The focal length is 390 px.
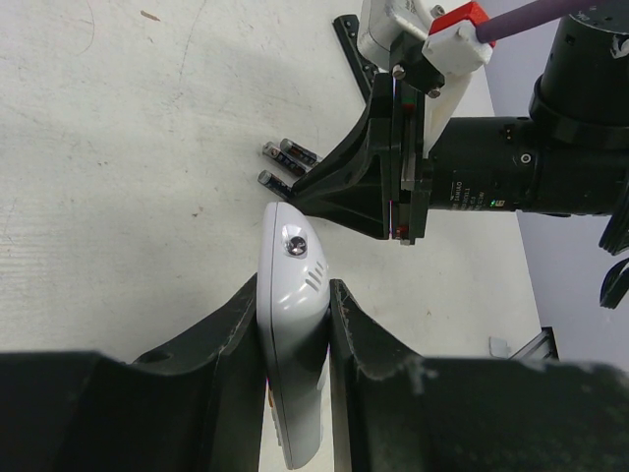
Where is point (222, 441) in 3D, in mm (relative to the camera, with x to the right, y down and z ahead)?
(-16, 37, 70)

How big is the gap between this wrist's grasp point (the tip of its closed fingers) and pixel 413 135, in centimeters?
10.5

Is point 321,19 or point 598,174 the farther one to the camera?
point 321,19

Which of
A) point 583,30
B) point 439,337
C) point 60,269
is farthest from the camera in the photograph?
point 439,337

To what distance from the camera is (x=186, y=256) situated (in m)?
0.234

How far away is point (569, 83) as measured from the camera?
17.2cm

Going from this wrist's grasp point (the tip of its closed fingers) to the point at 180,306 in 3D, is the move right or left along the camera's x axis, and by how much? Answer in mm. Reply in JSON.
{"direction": "left", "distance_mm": 72}

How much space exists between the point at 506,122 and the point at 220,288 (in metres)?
0.197

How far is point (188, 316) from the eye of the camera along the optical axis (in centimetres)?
22.8

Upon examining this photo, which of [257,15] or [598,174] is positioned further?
[257,15]

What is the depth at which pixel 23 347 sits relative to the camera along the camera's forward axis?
0.555 feet

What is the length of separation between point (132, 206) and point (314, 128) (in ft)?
0.608

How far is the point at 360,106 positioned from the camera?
40.7 centimetres

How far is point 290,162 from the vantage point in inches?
11.90

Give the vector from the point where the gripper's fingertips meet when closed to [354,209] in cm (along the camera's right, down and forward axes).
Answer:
(3.4, -3.8, 12.1)

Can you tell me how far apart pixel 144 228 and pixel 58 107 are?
0.245ft

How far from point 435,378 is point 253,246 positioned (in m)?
0.245

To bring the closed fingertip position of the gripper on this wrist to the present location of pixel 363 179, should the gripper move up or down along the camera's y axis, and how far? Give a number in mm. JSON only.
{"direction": "up", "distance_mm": 53}

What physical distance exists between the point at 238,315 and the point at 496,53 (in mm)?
894

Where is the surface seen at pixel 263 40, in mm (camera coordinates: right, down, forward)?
(-40, -166, 319)

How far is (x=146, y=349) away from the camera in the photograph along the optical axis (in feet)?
0.680

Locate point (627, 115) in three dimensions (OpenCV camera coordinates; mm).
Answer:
(141, -56, 171)

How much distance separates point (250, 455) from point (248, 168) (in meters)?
0.214

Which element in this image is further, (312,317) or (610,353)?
(610,353)

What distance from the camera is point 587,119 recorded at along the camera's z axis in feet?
0.584

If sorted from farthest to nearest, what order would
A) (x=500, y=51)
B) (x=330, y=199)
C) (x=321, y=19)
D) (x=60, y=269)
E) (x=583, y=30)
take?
1. (x=500, y=51)
2. (x=321, y=19)
3. (x=330, y=199)
4. (x=60, y=269)
5. (x=583, y=30)

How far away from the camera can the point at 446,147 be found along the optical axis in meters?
0.215
